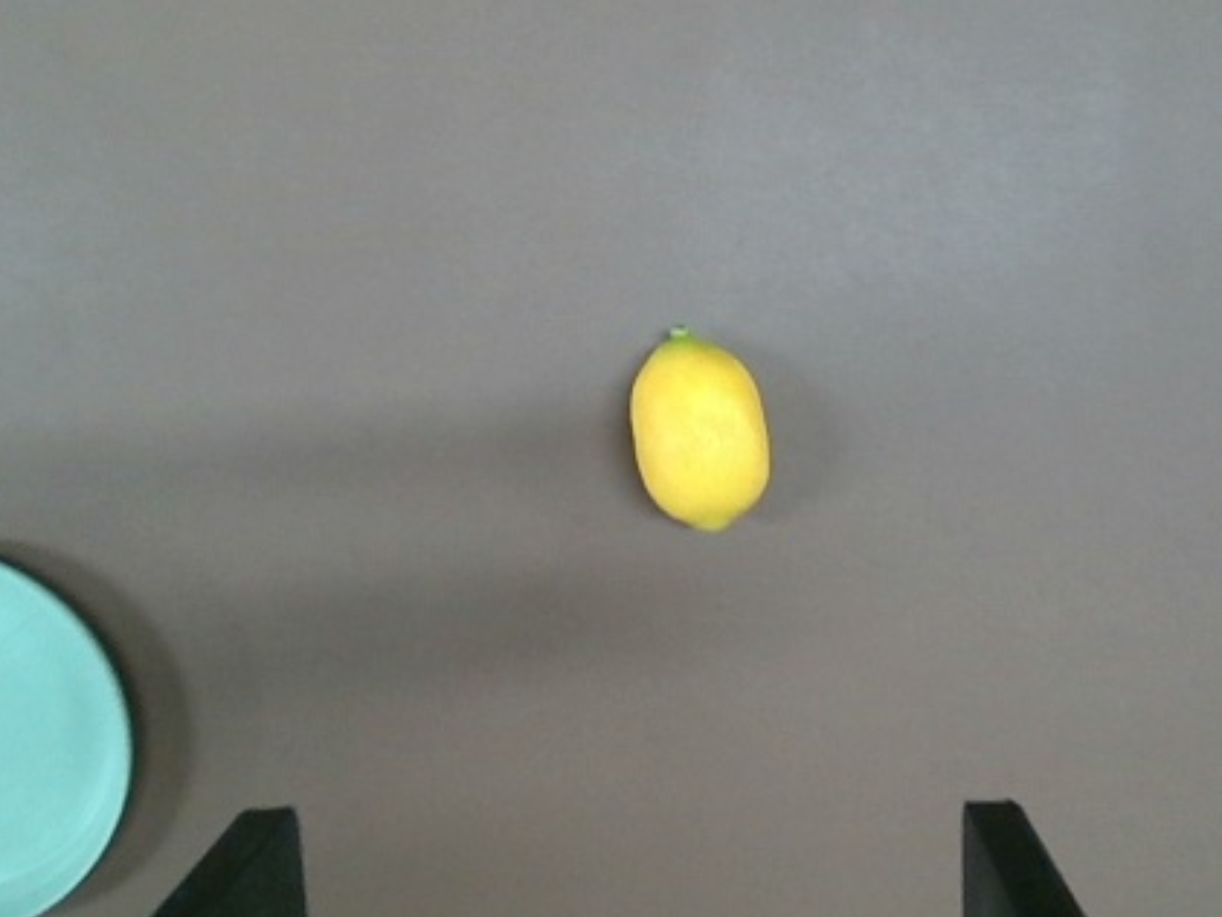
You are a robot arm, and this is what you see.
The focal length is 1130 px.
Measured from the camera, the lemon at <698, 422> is 48.8 centimeters away.
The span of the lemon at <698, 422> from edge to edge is 5.8 centimeters.
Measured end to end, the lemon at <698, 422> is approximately 8.5 centimeters.
